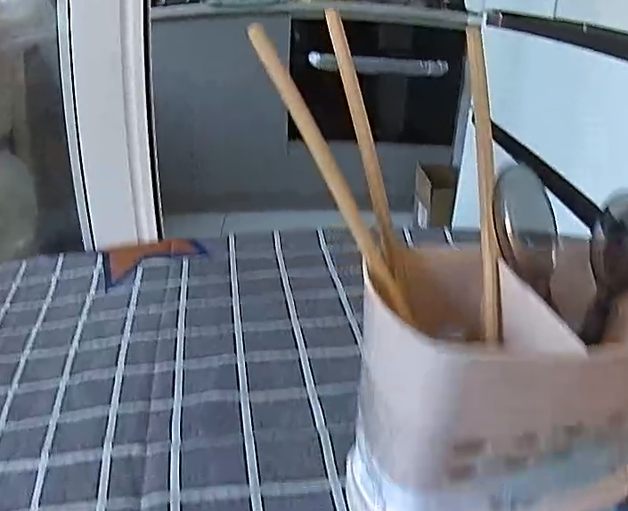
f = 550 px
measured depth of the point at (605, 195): 0.76 meters
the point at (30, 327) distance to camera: 0.42 meters
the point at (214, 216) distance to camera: 2.03 meters
